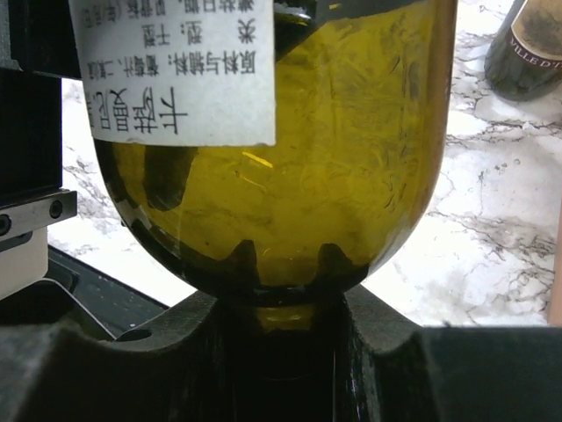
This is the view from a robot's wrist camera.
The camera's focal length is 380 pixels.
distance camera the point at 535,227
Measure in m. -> 0.341 meters
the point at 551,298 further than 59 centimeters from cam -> No
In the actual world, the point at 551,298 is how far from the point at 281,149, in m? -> 0.366 meters
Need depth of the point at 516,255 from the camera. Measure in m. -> 0.342 meters
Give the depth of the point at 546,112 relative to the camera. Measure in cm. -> 35.2 centimeters
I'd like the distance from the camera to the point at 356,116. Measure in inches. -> 2.6 inches
